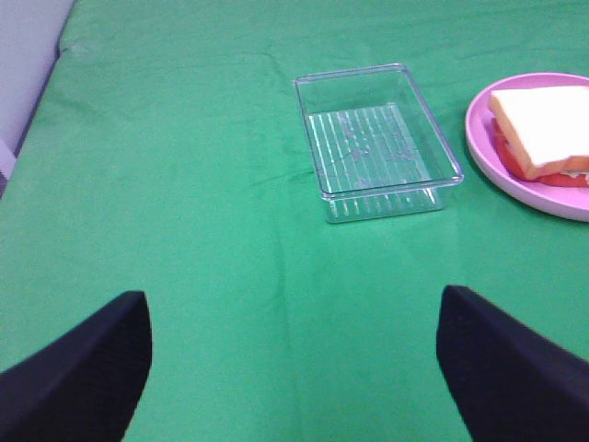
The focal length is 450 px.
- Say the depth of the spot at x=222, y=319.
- Maybe 38.8 centimetres.
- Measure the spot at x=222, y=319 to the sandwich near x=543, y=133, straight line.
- Roughly 35.5 centimetres in a straight line.
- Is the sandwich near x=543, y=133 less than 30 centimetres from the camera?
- Nope.
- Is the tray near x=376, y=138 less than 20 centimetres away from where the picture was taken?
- Nope.
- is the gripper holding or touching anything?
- No, nothing
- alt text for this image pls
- Clear container and sandwich on green surface
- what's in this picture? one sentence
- A clear plastic container sits on a green surface next to a pink plate with a sandwich on it, with two dark gripper fingers at the bottom of the view.
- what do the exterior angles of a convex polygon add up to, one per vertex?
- They always add up to 360 degrees.
